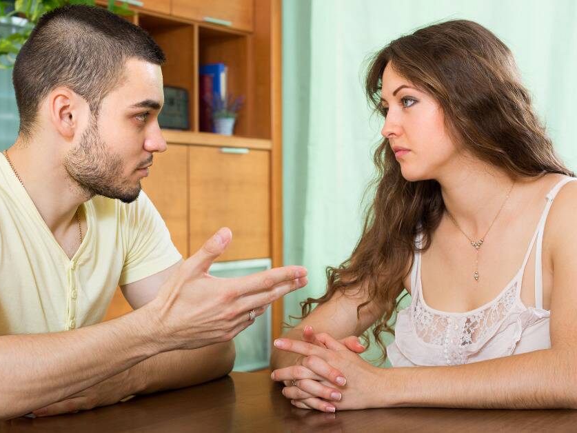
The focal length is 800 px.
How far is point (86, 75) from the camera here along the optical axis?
149cm

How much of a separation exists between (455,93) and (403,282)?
1.47 ft

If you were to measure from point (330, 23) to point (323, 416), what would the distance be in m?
2.86

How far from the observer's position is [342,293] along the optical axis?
1.81 m

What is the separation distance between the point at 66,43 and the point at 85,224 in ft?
1.18

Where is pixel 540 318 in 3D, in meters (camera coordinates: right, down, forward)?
(0.49, 0.20, 1.58)

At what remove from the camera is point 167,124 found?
3.49 metres

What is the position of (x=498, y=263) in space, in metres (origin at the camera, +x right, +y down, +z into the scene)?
(0.43, 0.10, 1.68)

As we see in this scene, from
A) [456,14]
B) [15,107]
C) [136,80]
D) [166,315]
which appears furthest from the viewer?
[456,14]

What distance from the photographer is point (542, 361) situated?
131 cm

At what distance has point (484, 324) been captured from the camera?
1627 millimetres

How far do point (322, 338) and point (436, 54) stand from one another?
0.68m

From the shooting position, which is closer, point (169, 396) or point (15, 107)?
point (169, 396)

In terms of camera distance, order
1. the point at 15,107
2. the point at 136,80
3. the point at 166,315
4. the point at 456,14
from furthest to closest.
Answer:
the point at 456,14 > the point at 15,107 > the point at 136,80 > the point at 166,315

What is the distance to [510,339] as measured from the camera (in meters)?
1.58

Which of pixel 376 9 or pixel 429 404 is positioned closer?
pixel 429 404

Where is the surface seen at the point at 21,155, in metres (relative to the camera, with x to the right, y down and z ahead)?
(-0.51, -0.12, 1.51)

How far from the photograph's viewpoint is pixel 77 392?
121 cm

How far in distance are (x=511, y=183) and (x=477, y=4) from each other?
1.85 m

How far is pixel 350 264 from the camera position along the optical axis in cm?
186

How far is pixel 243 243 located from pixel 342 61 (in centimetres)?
98

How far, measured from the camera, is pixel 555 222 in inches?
61.6

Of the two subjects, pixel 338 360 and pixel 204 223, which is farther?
pixel 204 223
